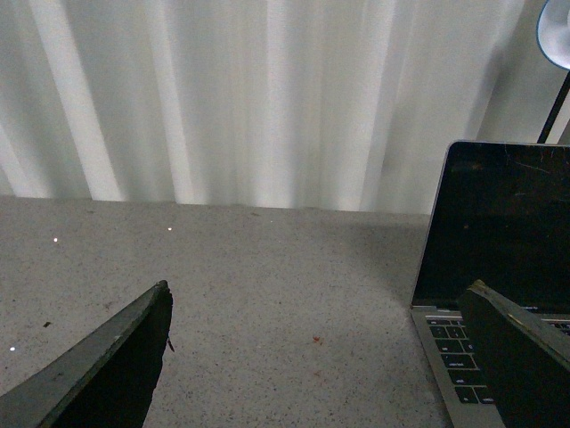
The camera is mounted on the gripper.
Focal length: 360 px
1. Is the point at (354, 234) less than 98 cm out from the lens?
yes
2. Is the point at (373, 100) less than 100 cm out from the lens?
yes
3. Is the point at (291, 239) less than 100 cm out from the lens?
yes
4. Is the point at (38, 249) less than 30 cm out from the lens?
no
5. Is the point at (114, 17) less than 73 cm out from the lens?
yes
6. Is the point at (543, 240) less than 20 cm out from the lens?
no
